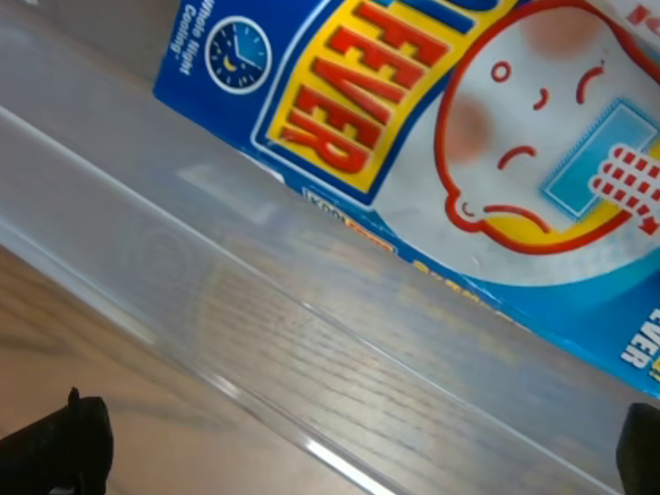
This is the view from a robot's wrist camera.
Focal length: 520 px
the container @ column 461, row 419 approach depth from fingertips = 0.073 m.
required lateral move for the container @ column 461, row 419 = Right.
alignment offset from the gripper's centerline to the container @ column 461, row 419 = Right: 0.035 m, down: 0.061 m.
